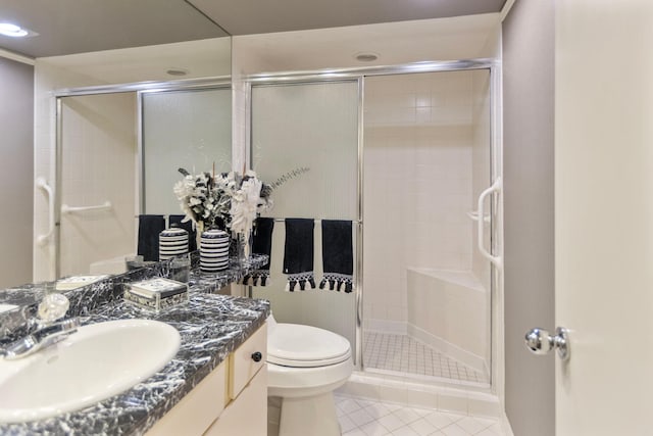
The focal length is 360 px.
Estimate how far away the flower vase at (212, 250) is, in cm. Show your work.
Edge pixels: (214, 229), (214, 272)
Actual size ≈ 21.8 cm
Apparent size = 272 − 229 = 43 px
Distance from the camera = focal length × actual size / apparent size = 360 × 21.8 / 43 = 182.5 cm
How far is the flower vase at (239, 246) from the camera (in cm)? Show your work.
Edge pixels: (241, 233), (240, 265)
Actual size ≈ 20.1 cm
Apparent size = √((241 − 240)² + (265 − 233)²) = 32 px
Distance from the camera = focal length × actual size / apparent size = 360 × 20.1 / 32 = 226.1 cm
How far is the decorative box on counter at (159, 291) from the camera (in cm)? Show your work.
Edge pixels: (123, 293), (188, 293)
Actual size ≈ 23.9 cm
Apparent size = 188 − 123 = 65 px
Distance from the camera = focal length × actual size / apparent size = 360 × 23.9 / 65 = 132.4 cm
